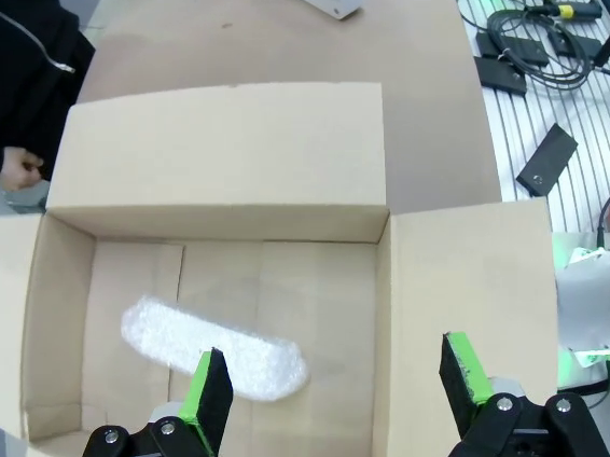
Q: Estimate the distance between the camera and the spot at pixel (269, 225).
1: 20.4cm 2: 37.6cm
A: 2: 37.6cm
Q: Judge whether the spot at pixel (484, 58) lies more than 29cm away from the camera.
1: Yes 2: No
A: 1: Yes
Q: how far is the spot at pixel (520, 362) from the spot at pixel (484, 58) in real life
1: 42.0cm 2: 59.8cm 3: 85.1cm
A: 2: 59.8cm
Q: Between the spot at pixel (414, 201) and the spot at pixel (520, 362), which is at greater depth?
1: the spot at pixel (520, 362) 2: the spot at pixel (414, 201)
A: 2: the spot at pixel (414, 201)
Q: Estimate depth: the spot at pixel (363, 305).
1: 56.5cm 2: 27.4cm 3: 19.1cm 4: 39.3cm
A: 4: 39.3cm
